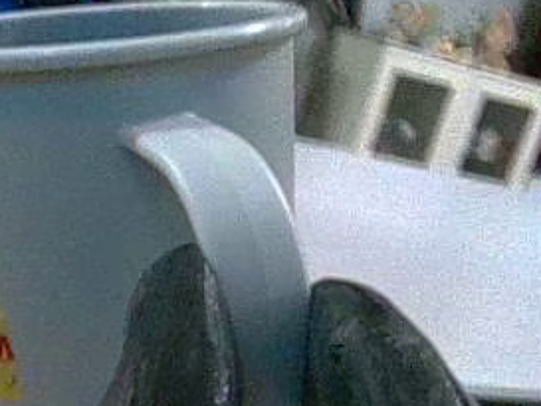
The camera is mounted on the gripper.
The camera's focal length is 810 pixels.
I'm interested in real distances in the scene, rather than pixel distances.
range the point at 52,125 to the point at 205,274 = 0.034 m
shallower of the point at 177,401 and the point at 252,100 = The point at 177,401
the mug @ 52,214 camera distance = 0.113 m
